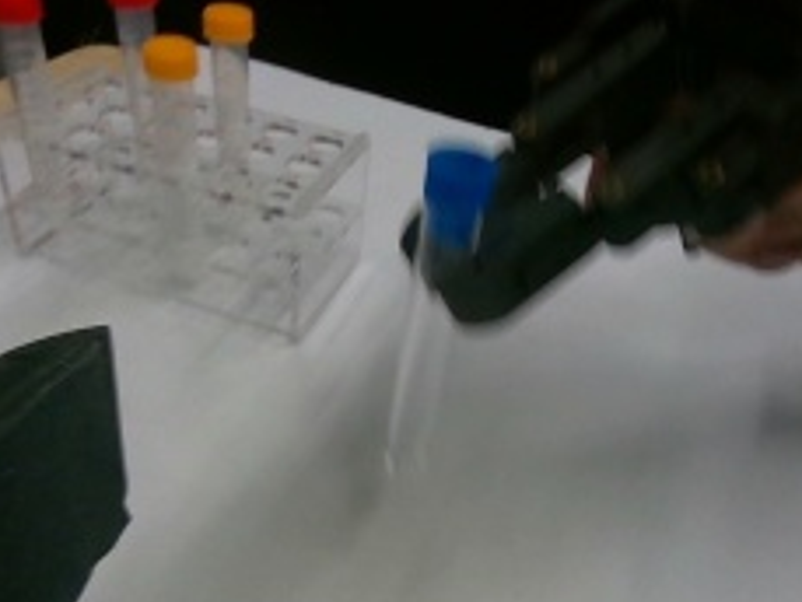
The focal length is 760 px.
Q: right or left: where does the blue cap @ column 460, row 166 have to go to get to the orange cap @ column 225, row 15?
A: left
Q: Is the blue cap @ column 460, row 166 less wide than 2.7 centimetres?
A: yes
Q: With the blue cap @ column 460, row 166 as the destination, does the orange cap @ column 225, row 15 travel closer to the camera or farther from the camera?
A: closer
Q: In the camera image, is the blue cap @ column 460, row 166 up or down from the orange cap @ column 225, row 15?
A: down
